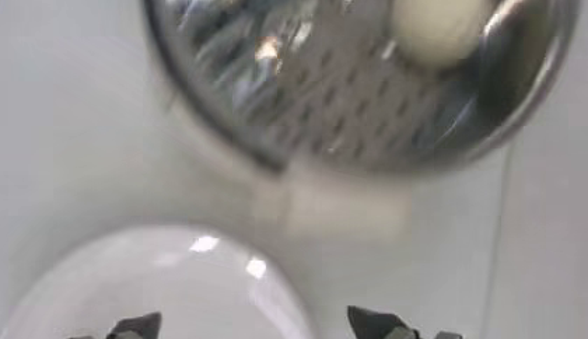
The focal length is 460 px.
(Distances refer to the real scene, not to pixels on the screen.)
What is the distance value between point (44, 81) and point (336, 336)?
39.8 cm

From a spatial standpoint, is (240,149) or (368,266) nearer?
(240,149)

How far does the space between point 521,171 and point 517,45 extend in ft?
0.818

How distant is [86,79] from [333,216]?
0.292 metres

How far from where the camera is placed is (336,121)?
0.361 m

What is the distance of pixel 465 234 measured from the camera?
0.563 meters

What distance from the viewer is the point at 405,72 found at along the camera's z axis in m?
0.382

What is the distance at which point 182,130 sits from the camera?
18.30 inches

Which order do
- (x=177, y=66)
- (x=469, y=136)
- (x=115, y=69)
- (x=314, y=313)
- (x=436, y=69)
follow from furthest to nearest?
1. (x=314, y=313)
2. (x=115, y=69)
3. (x=436, y=69)
4. (x=469, y=136)
5. (x=177, y=66)

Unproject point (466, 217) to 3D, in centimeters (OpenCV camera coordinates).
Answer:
(20.0, 5.8, 56.6)

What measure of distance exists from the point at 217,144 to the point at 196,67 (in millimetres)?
158

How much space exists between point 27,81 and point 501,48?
1.349 feet

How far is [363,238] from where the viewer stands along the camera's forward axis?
1.706 feet

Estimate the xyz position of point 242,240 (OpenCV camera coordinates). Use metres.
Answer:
(-0.054, 0.074, 0.474)

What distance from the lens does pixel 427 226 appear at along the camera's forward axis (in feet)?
1.798

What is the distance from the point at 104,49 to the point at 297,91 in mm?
221

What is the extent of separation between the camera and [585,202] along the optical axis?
493 millimetres

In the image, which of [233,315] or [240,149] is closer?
[240,149]

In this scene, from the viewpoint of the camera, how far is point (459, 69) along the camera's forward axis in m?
0.387

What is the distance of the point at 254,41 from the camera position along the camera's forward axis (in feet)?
1.120

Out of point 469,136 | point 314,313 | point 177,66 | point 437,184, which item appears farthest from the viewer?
point 437,184

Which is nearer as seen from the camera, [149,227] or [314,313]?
[149,227]

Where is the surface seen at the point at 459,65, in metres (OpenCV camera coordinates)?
(0.127, -0.079, 0.384)
